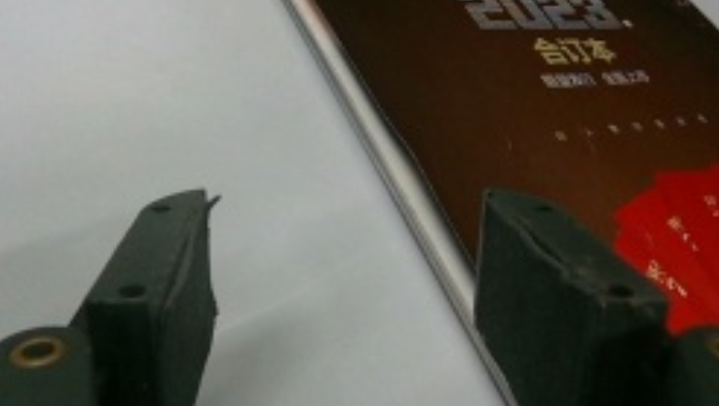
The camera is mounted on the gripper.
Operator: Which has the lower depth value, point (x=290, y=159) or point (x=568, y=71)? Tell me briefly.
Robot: Point (x=290, y=159), I think.
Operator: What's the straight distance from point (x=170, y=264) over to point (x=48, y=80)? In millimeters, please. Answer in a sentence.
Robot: My estimate is 99 millimeters.
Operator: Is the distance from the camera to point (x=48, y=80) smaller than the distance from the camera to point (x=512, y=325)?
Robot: No
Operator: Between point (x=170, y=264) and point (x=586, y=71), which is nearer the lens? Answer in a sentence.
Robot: The closer one is point (x=170, y=264).
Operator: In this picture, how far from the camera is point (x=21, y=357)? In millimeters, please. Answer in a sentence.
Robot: That's 64 millimeters.
